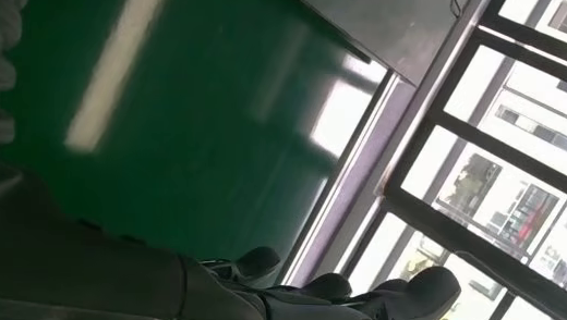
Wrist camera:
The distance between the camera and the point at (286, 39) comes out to fifty-one centimetres.
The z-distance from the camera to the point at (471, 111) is two hundred twenty-eight centimetres.
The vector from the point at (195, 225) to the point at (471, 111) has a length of two hundred four centimetres.
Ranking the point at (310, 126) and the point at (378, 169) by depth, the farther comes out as the point at (378, 169).
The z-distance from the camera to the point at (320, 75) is sixty centimetres.
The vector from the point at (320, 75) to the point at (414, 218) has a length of one hundred eighty-six centimetres.
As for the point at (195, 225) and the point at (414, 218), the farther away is the point at (414, 218).
